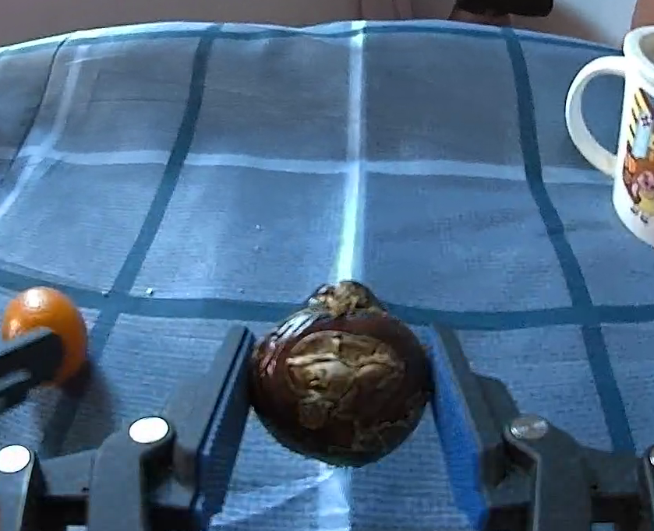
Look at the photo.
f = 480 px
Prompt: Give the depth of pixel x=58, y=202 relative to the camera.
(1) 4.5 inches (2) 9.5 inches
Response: (2) 9.5 inches

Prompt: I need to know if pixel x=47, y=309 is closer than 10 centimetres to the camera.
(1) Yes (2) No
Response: (2) No

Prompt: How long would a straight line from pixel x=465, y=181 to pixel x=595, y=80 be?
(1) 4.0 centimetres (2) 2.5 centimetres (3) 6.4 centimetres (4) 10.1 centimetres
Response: (4) 10.1 centimetres

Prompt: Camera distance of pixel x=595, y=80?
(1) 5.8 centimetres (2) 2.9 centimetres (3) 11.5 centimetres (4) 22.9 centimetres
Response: (4) 22.9 centimetres

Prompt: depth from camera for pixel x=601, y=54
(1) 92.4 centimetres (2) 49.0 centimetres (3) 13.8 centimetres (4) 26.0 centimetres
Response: (4) 26.0 centimetres

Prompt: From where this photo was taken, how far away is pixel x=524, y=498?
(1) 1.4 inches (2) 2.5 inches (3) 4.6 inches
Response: (2) 2.5 inches

